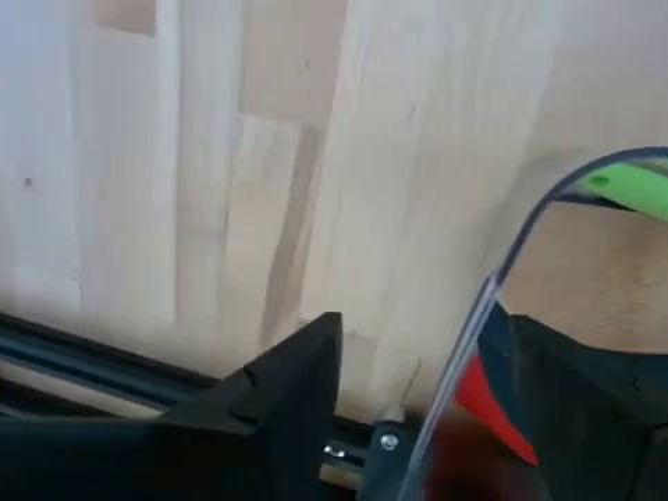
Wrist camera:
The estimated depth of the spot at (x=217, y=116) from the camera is 23.9 centimetres.
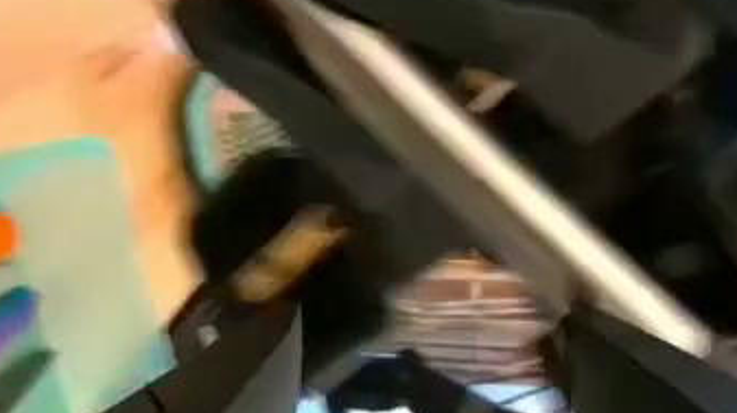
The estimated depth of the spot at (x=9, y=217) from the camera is 35.0 centimetres.
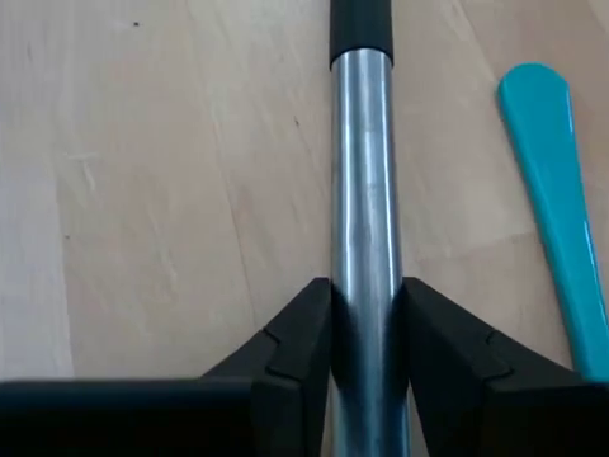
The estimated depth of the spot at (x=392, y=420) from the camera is 8.5 centimetres.
